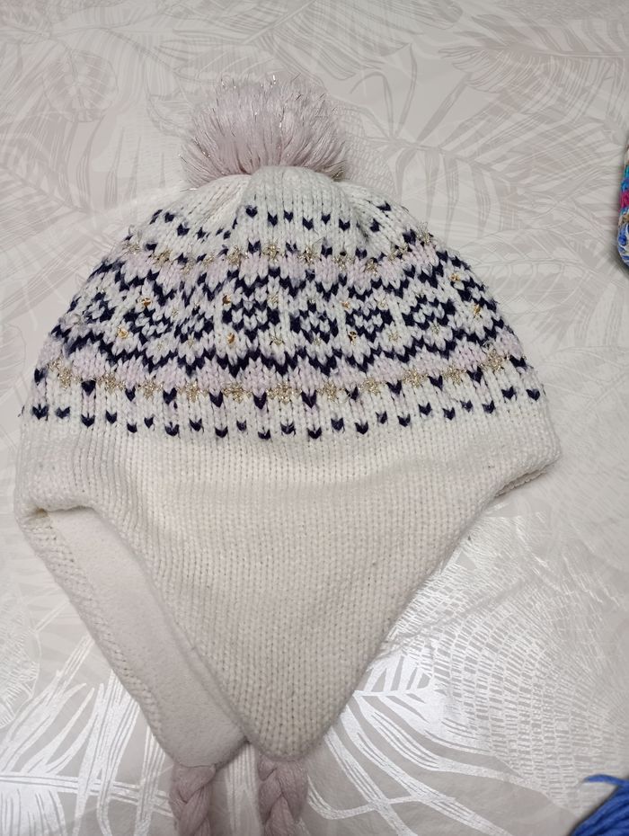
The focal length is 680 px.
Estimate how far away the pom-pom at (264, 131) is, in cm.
34.5
